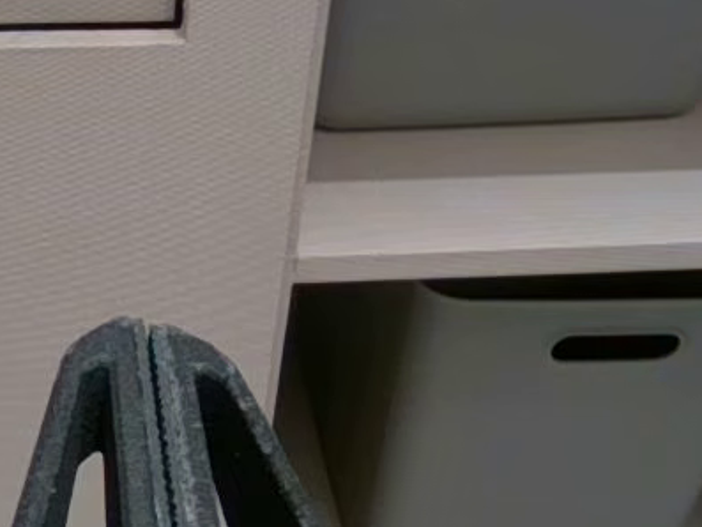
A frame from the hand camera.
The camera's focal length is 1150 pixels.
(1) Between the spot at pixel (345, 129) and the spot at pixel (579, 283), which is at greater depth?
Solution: The spot at pixel (579, 283)
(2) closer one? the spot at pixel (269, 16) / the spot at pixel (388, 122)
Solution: The spot at pixel (269, 16)
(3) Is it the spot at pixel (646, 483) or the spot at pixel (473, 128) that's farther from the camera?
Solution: The spot at pixel (646, 483)
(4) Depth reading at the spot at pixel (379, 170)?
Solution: 65.3 centimeters
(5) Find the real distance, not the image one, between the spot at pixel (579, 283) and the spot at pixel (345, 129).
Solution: 20.4 centimeters
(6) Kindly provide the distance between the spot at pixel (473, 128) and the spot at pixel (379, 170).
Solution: 7.5 centimeters
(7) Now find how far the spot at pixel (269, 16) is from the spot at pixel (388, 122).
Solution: 20.8 centimeters
